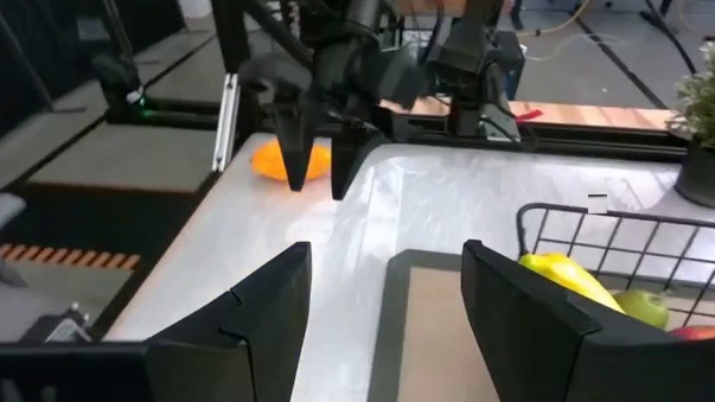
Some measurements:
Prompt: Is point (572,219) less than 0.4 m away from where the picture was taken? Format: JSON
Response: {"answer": false}

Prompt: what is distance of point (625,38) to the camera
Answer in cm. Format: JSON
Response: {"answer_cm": 335.3}

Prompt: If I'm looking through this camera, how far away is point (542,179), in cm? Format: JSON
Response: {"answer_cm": 54.8}

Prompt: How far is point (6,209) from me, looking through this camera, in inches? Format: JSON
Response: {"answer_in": 26.3}

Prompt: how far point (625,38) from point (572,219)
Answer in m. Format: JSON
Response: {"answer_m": 3.847}

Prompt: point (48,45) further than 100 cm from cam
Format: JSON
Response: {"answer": true}

